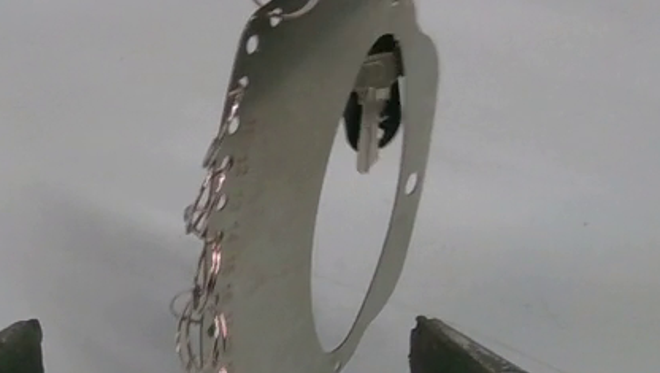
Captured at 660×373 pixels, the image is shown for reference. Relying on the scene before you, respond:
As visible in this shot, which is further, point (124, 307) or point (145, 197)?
point (145, 197)

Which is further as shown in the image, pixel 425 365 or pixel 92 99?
pixel 92 99

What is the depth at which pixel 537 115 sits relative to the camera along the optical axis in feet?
1.347

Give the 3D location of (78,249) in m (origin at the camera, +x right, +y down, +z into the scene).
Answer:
(-0.144, 0.036, 0.374)

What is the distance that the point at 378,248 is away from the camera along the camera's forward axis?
1.156ft

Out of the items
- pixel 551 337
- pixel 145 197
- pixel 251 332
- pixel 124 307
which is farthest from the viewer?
pixel 145 197

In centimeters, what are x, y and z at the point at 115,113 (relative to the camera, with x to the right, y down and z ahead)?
(-14.9, -5.1, 46.4)

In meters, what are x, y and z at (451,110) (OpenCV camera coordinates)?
(0.070, -0.044, 0.423)

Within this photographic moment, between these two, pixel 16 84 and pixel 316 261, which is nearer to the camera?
pixel 316 261

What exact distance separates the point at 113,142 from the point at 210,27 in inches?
5.27

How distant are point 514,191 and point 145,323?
202 millimetres

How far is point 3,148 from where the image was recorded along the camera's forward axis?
452 millimetres

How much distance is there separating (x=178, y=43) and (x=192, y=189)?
163mm

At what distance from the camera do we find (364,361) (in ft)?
1.004

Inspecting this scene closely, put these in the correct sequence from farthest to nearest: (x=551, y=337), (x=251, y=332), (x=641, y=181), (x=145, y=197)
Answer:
(x=145, y=197), (x=641, y=181), (x=551, y=337), (x=251, y=332)

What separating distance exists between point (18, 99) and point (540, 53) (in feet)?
1.191

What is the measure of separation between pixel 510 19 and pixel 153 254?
11.11 inches

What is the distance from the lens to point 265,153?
0.167 meters

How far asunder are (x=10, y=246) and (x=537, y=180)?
0.297m

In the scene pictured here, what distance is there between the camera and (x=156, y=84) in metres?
0.482

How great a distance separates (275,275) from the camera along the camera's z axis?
0.183 metres

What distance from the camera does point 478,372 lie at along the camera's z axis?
0.112 meters

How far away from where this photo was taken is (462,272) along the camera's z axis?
33.6cm
